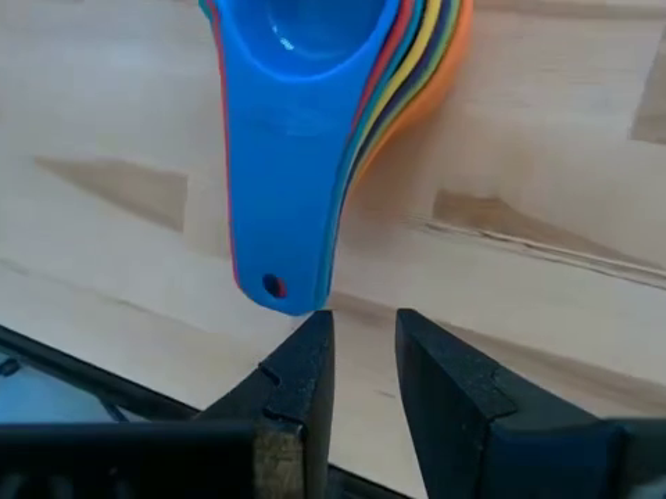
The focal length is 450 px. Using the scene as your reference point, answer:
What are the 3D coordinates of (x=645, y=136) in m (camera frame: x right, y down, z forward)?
(0.113, -0.041, 0.163)

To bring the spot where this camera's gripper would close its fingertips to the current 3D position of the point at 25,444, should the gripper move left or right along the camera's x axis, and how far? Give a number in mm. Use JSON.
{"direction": "left", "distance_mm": 33}

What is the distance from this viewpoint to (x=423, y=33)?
122 millimetres

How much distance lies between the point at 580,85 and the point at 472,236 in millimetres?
68

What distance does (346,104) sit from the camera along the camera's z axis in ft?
0.407

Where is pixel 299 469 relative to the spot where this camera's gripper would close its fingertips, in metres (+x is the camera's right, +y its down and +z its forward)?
(-0.013, 0.008, -0.054)

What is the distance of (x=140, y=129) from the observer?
0.779 ft

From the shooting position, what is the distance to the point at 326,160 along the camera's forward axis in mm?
130

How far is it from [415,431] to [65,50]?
27.0 centimetres

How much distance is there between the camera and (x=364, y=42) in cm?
12.1

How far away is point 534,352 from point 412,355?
0.126 metres

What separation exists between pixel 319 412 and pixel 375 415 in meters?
0.160

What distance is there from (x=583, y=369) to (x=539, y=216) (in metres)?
0.066

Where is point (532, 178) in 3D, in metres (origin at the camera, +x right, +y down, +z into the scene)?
(0.078, -0.028, 0.178)

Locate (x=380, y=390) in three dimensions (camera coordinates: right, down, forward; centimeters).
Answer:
(2.3, 6.9, 21.9)

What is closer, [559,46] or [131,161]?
[559,46]

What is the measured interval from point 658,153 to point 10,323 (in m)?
0.381

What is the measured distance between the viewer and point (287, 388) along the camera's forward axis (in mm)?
66

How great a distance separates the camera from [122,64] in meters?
0.233

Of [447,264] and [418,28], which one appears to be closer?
[418,28]

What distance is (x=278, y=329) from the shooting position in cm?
23.2

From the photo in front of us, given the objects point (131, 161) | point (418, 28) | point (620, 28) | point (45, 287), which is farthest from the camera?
point (45, 287)

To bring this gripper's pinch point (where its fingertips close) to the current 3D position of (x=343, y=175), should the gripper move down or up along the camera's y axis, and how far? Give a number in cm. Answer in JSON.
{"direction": "up", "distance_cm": 4.0}

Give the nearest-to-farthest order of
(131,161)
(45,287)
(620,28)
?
(620,28) → (131,161) → (45,287)

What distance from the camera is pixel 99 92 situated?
0.242 m

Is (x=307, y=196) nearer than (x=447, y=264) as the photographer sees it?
Yes

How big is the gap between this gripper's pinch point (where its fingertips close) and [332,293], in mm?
108
